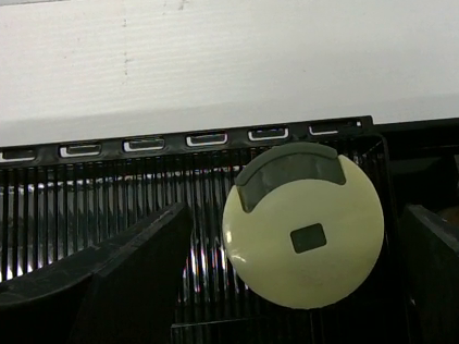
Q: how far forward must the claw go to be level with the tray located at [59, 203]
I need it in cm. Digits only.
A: 4.0
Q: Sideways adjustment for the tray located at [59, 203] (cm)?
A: 12.0 left
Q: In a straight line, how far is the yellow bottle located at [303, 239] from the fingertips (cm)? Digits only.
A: 2.9
